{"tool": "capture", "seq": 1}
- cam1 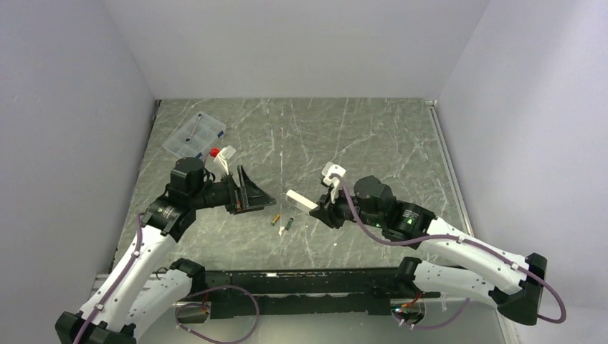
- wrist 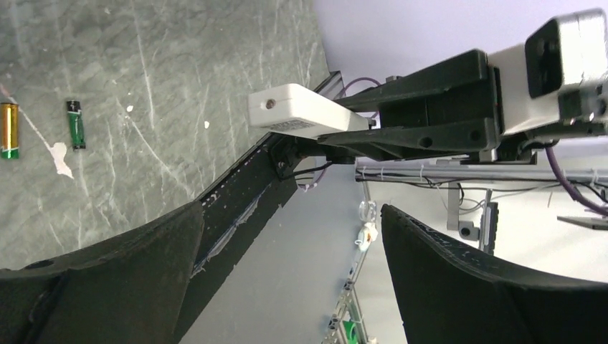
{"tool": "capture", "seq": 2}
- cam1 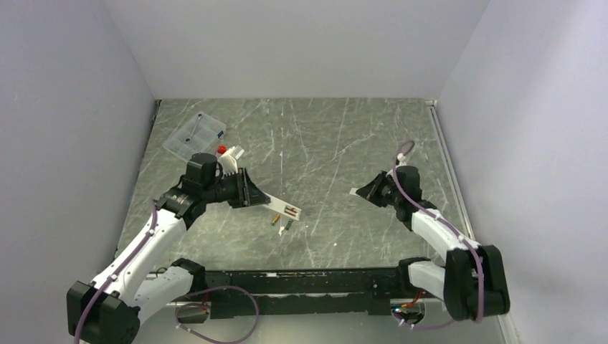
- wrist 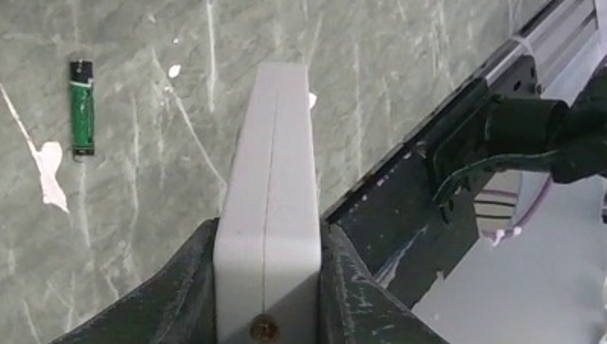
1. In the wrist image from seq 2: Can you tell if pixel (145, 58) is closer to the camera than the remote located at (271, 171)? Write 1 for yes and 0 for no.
0
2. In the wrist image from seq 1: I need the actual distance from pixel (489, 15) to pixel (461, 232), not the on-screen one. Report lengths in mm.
Approx. 544 mm
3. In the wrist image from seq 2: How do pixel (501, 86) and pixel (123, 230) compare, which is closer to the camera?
Pixel (123, 230)
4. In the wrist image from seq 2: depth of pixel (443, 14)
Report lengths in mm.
Approx. 523 mm
